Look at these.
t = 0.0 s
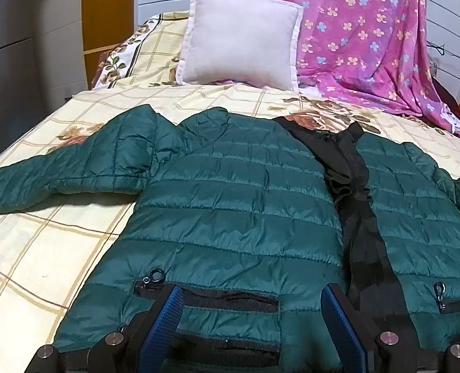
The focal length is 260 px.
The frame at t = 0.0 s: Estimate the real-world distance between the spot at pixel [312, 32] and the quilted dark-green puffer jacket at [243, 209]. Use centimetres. Approximately 92.6 centimeters.
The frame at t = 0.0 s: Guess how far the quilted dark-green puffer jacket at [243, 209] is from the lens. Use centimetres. Approximately 24.4 centimeters.
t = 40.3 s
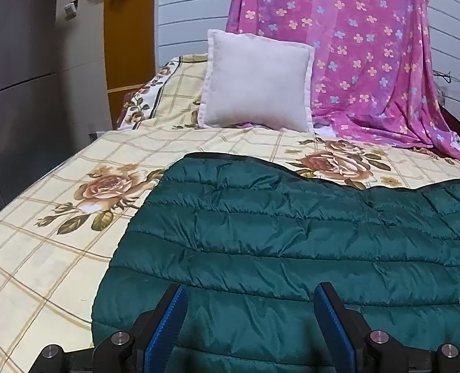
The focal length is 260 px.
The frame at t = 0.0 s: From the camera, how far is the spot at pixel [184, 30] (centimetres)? Approximately 85.2 centimeters.
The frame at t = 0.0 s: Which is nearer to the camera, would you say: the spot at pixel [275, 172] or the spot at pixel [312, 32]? The spot at pixel [275, 172].
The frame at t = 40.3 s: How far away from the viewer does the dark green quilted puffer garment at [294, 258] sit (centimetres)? Approximately 18.0 centimeters.
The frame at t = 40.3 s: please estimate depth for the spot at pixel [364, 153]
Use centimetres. Approximately 63.1 centimeters.
